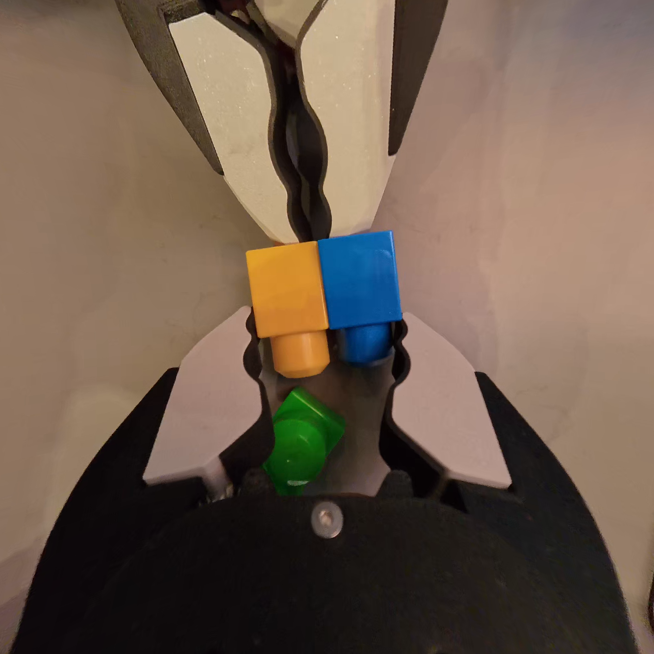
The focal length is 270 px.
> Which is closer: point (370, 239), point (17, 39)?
Point (370, 239).
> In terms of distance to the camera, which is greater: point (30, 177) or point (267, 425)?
Point (30, 177) is the more distant one.
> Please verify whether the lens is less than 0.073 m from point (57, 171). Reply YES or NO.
NO
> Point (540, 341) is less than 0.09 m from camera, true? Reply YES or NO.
NO
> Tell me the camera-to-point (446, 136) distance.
Around 0.149 m.
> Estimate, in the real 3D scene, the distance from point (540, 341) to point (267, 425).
Best guess: 0.145 m.
